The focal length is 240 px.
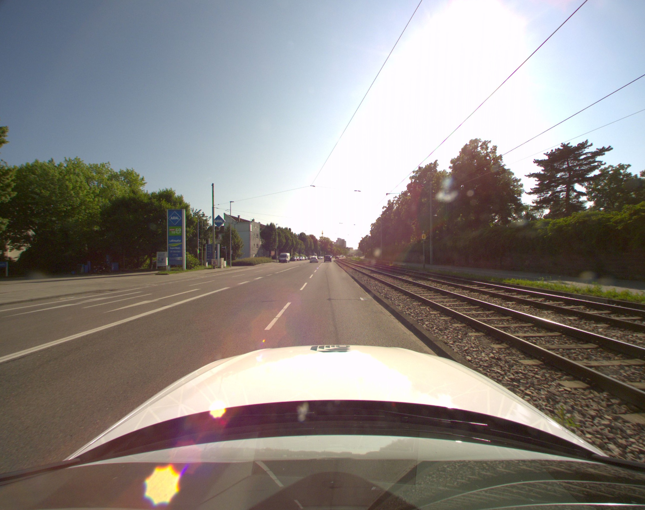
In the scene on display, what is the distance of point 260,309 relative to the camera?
694cm

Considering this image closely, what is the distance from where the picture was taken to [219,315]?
6.32 m

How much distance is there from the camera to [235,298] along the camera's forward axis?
893 cm

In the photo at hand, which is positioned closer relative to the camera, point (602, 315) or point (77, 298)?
point (602, 315)

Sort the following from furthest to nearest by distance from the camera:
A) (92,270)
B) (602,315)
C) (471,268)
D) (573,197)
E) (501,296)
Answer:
(573,197) → (92,270) → (471,268) → (501,296) → (602,315)

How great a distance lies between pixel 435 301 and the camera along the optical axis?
27.1ft

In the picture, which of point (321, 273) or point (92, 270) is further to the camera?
point (92, 270)

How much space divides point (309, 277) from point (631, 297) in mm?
14127

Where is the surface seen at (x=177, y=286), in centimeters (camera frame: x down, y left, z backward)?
(188, 877, -1415)

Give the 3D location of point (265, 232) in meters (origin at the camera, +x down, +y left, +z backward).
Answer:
(-5.48, 16.36, -64.58)

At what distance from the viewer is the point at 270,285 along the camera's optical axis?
42.1 feet

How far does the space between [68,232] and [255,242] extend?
41117mm

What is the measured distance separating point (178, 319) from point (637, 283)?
1721 cm

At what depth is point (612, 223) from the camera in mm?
11577

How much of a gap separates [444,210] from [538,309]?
27552 millimetres

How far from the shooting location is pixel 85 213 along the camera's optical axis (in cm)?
3211

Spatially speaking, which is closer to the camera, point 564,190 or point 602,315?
point 602,315

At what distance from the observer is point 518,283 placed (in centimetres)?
1104

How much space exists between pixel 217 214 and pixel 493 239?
35731 millimetres

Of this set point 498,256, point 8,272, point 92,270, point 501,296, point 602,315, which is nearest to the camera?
point 602,315

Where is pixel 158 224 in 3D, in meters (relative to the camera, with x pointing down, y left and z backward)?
(-3.58, 21.37, -30.54)

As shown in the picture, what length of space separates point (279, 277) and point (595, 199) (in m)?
66.6

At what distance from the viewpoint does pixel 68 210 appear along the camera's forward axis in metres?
29.5
